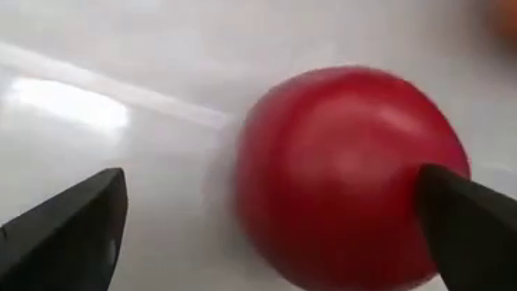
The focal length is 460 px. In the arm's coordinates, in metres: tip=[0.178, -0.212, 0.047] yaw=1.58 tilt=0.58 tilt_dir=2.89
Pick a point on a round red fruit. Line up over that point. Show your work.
Round red fruit: at (351, 180)
Going straight down, the gripper lands at: (262, 189)
Error right in the image ~ 0.019 m
Error up in the image ~ 0.002 m
Image right, in the arm's axes = (cos(yaw), sin(yaw)) = (cos(1.58), sin(1.58)) = (-0.009, 1.000)
Image up, in the arm's axes = (-sin(yaw), cos(yaw)) = (-1.000, -0.009)
Move = error right * image right + error up * image up = 0.019 * (-0.009, 1.000) + 0.002 * (-1.000, -0.009) = (-0.002, 0.019) m
New position = tip + move = (0.178, -0.212) + (-0.002, 0.019) = (0.176, -0.193) m
Length of the move = sqrt((-0.002)**2 + 0.019**2) = 0.019 m
Lined up to begin with (within 0.02 m)? 0.019 < 0.02, so yes
